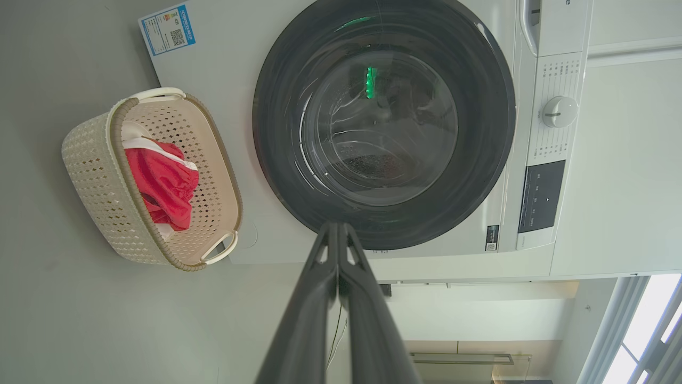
Which way, right or left, should the view swing so the shot moves off the small blue label located at x=169, y=33 and onto the dial located at x=560, y=112? Return JSON.

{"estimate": "right"}

If your gaze crosses the photo side to side and lands on the dial located at x=560, y=112 later than the small blue label located at x=169, y=33, which edge is it heading toward, left or right? Return JSON.

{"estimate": "right"}

